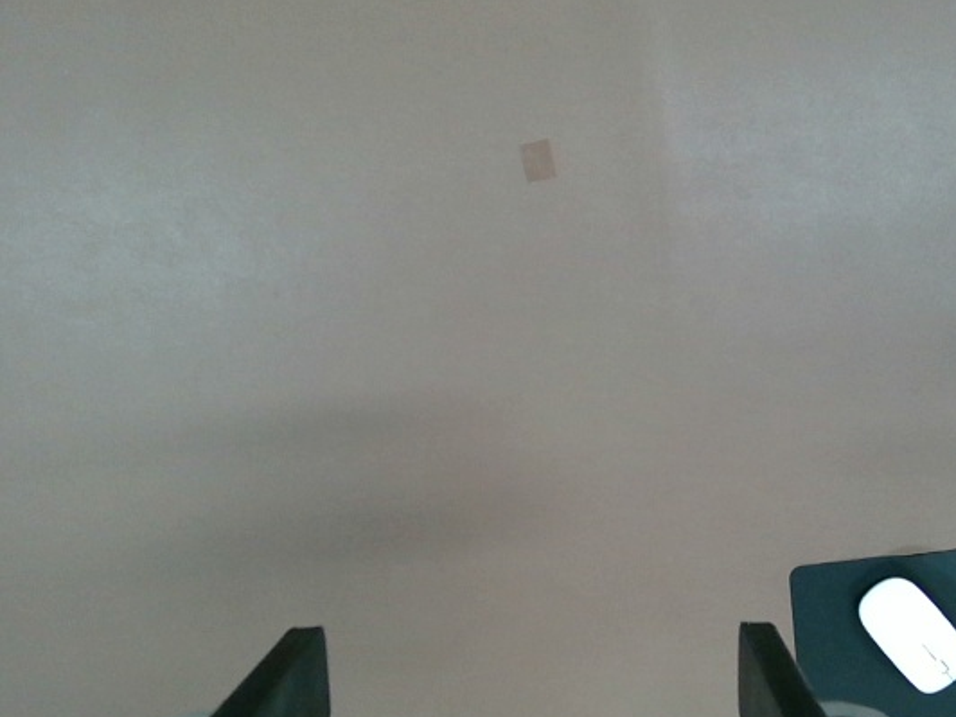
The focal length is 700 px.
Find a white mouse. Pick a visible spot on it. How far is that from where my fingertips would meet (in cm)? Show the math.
Where the fingertips would meet: pixel (536, 637), depth ≈ 16.4 cm
White mouse: pixel (901, 617), depth ≈ 57.6 cm
Forward = object depth - fingertip depth = 57.6 - 16.4 = 41.2 cm
Right of the fingertips ≈ 27.7 cm
Down from the fingertips ≈ 14.0 cm
Straight-line distance = √(forward² + right² + down²) = √(41.2² + 27.7² + 14.0²) = 51.6 cm
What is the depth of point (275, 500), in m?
0.58
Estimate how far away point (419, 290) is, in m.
0.56
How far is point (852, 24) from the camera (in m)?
0.52
